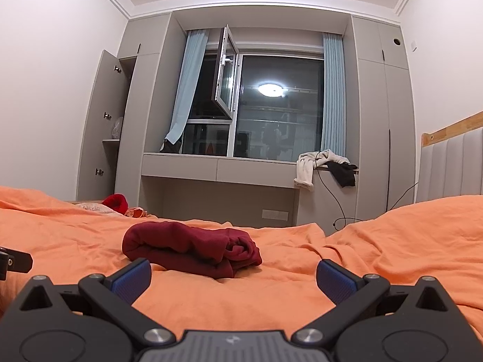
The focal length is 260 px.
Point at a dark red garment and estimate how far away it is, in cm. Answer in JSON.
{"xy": [216, 254], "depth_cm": 38.9}
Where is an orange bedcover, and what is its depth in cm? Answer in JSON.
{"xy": [423, 235], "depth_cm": 47.0}
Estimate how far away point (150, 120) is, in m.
2.216
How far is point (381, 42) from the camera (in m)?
1.815
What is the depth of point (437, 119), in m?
1.430
